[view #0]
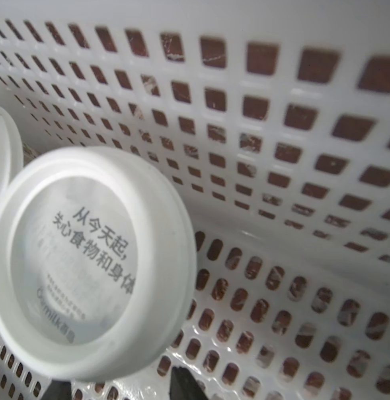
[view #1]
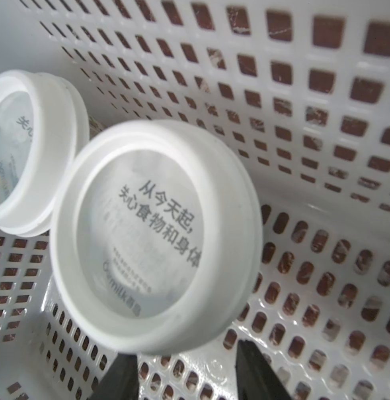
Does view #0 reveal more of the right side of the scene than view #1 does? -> yes
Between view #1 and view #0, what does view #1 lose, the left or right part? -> right
